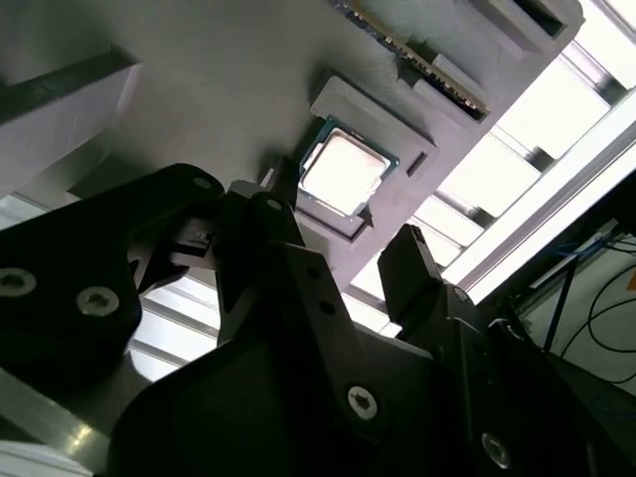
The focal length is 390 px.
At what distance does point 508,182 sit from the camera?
200mm

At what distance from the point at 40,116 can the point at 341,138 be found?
10.5 centimetres

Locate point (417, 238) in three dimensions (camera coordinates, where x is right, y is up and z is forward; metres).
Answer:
(0.037, -0.001, 0.144)

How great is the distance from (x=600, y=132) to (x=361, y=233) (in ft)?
0.407

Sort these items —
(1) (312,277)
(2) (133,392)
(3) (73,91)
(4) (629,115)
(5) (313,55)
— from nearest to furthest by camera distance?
(2) (133,392) → (1) (312,277) → (3) (73,91) → (5) (313,55) → (4) (629,115)

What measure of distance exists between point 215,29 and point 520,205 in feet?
0.560

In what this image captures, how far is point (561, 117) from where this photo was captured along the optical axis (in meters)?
0.182

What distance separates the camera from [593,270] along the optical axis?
1119 millimetres

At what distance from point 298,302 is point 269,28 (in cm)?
12.3

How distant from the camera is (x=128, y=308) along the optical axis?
6.7 cm

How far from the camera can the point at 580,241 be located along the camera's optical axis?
97.7 cm

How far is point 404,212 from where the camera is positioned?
0.658 feet

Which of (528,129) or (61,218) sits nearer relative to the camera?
(61,218)

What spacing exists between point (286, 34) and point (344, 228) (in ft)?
0.295

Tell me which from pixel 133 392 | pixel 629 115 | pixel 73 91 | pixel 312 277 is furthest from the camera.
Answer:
pixel 629 115

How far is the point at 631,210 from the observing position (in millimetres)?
866

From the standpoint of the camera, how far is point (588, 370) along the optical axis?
136.9 cm

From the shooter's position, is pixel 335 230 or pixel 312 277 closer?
pixel 312 277

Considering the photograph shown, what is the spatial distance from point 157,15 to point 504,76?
0.471 ft

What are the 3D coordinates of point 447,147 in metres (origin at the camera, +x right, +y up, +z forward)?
(0.060, 0.041, 0.181)

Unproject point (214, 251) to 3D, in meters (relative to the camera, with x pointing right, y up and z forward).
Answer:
(-0.028, -0.004, 0.108)

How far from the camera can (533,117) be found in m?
0.182

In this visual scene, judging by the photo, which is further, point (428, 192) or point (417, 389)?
point (428, 192)
